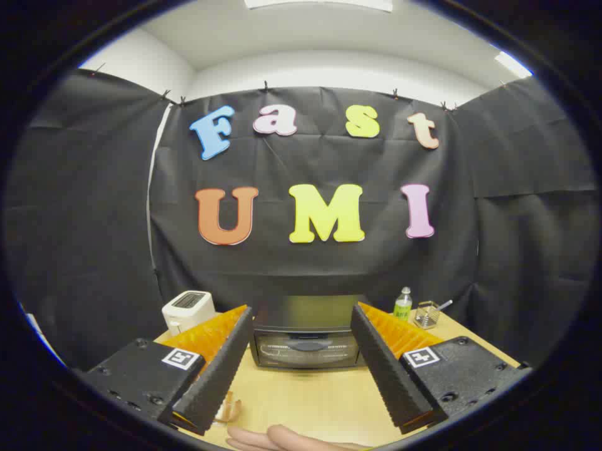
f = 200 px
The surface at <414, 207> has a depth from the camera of 887 millimetres.
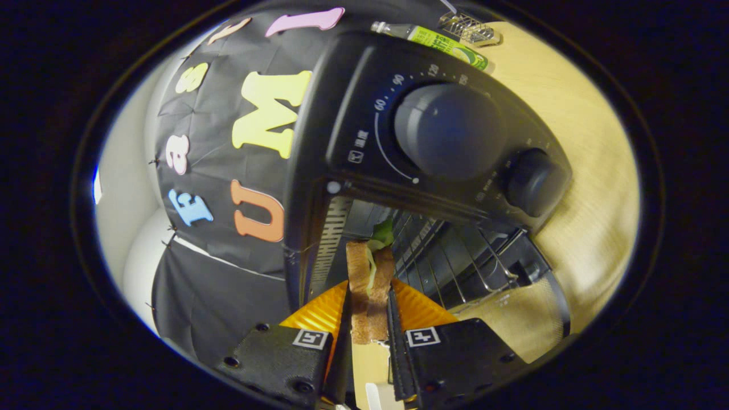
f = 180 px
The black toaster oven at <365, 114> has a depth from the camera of 61 millimetres.
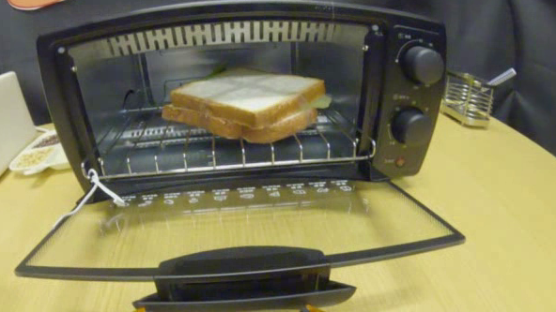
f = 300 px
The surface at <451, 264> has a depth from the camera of 190 millimetres.
